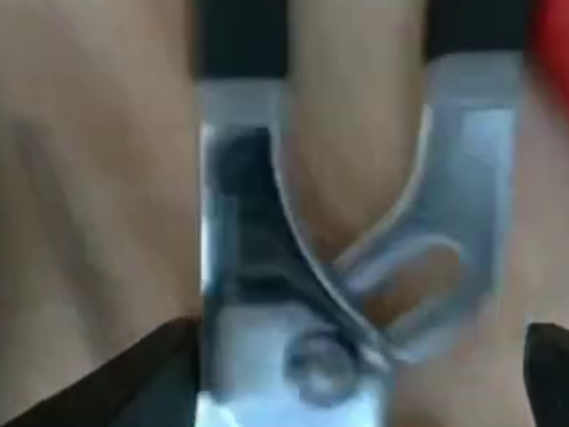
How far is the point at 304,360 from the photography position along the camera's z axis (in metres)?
0.10

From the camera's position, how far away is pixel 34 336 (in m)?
0.11

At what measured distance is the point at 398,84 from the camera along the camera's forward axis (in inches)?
3.94

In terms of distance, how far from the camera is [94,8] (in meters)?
0.10

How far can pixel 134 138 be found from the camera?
0.338 ft

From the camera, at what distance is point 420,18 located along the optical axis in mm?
98

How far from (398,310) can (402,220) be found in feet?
0.06

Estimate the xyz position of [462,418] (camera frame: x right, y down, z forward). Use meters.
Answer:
(0.033, 0.038, 0.117)

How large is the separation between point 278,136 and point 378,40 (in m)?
0.02

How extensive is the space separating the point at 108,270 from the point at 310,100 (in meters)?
0.04

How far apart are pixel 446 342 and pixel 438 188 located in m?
0.03

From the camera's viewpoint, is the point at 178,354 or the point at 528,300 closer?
the point at 178,354

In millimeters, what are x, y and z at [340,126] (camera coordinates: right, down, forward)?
(9, -14, 102)

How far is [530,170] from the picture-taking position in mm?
104

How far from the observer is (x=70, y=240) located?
108mm

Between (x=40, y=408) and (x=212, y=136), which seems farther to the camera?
(x=212, y=136)

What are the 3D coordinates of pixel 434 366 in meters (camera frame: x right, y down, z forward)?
(0.027, 0.028, 0.114)

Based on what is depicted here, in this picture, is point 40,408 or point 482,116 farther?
point 482,116

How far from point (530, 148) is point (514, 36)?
0.066ft

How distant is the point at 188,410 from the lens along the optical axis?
3.73 inches
